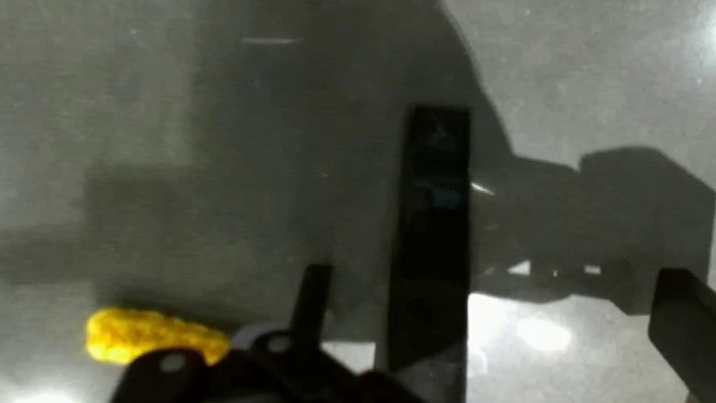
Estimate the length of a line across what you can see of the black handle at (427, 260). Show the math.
Real span ≈ 2.1 cm
Endpoints: (391, 259), (470, 262)
Apparent span = √((470 − 391)² + (262 − 259)²) = 79 px
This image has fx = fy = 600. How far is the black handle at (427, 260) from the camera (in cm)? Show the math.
Distance = focal length × real span / apparent span = 600 × 2.1 / 79 = 15.9 cm
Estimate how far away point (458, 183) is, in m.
0.15
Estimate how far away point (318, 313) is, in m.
0.13
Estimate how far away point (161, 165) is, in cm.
14.8
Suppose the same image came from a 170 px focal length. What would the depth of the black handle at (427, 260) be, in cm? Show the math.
Distance = focal length × real span / apparent span = 170 × 2.1 / 79 = 4.5 cm
